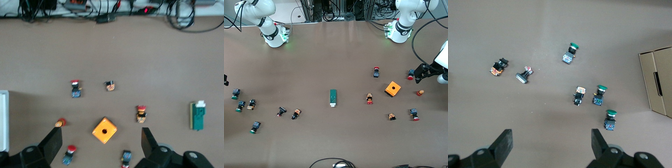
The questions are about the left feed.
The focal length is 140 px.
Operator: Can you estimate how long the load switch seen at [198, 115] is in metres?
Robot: A ruler laid along the load switch seen at [198, 115] would read about 0.133 m.
